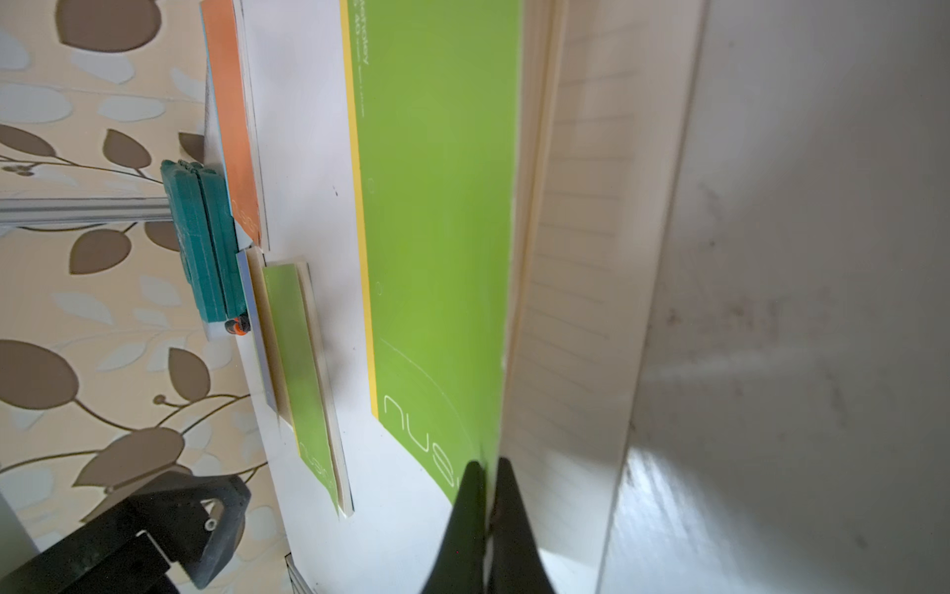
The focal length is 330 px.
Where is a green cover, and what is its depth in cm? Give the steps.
Location: (288, 314)
Endpoints: (279, 265), (319, 480)
Size in pixels = √((319 − 279)² + (480 − 265)²) = 219 px
Physical size ≈ 21.8 cm
Distance from the camera = focal length × physical size ÷ size in pixels = 330 × 21.8 ÷ 219 = 32.8 cm
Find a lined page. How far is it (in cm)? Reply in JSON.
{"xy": [631, 42], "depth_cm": 7.1}
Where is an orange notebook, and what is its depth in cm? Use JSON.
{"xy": [232, 87], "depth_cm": 32.4}
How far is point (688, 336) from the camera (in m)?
0.076
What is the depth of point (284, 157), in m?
0.262
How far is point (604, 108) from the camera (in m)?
0.078
